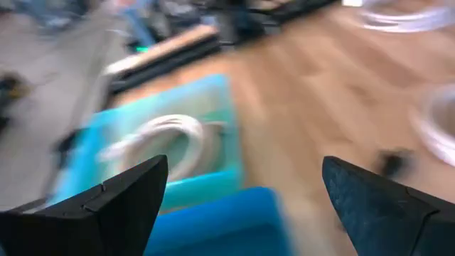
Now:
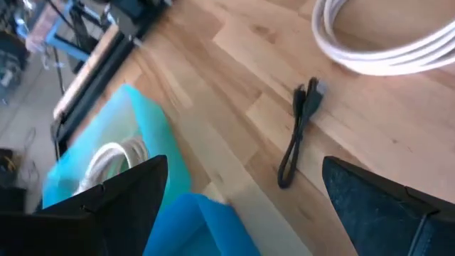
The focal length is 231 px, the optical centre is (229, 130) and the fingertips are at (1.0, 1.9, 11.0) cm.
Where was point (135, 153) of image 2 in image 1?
[199, 134]
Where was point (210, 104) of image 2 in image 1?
[286, 129]
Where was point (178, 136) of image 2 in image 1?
[243, 139]
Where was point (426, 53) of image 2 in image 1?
out of view
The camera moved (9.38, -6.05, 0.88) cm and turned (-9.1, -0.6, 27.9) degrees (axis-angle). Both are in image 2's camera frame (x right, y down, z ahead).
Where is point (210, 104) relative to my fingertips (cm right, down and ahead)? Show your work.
In image 1: (286, 129)
Lens distortion: small
With the camera's turn undone = (286, 129) rotated by (9.1, 0.6, -27.9) degrees = (274, 65)
Disparity in x = 274 − 210 = 64 px
Pixels from centre = 274 − 229 = 45 px
Depth = (focal length × move right − pixels from centre × move ahead) / disparity = (231 × 9.38 − 45 × 0.88) / 64 = (2166.78 − 39.6) / 64 = 2127.18 / 64 = 33.2 cm
Right of the camera ≈ -2.8 cm
Down from the camera ≈ -3.6 cm
Offset = (right, down, depth) − fingertips = (-2.8, -3.6, 33.2) − (1.0, 1.9, 11.0) = (-3.8, -5.5, 22.2) cm
If I closed now, would that point be between the fingertips? no
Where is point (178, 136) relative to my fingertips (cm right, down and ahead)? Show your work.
In image 1: (243, 139)
Lens distortion: small
With the camera's turn undone = (243, 139) rotated by (9.1, 0.6, -27.9) degrees = (239, 95)
Disparity in x = 239 − 178 = 61 px
Pixels from centre = 239 − 229 = 10 px
Depth = (focal length × move right − pixels from centre × move ahead) / disparity = (231 × 9.38 − 10 × 0.88) / 61 = (2166.78 − 8.8) / 61 = 2157.98 / 61 = 35.4 cm
Right of the camera ≈ -7.9 cm
Down from the camera ≈ 1.1 cm
Offset = (right, down, depth) − fingertips = (-7.9, 1.1, 35.4) − (1.0, 1.9, 11.0) = (-8.9, -0.8, 24.4) cm
If I closed now, would that point be between the fingertips? no
